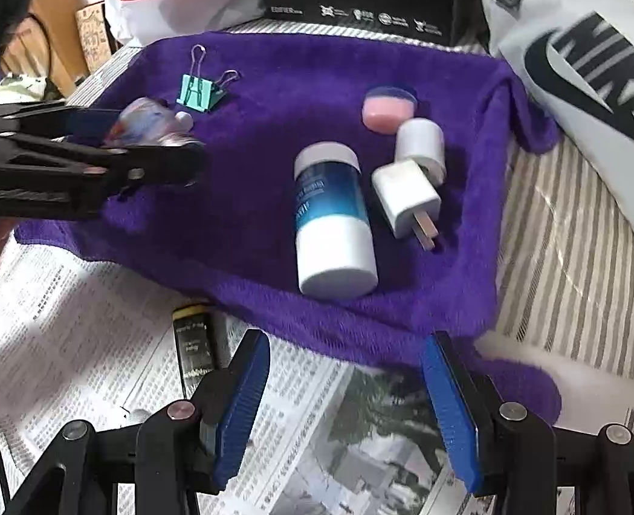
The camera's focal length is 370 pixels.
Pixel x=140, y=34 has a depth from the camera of 36 cm.
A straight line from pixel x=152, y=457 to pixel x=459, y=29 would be 37 cm long.
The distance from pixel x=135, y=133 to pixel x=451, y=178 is 19 cm.
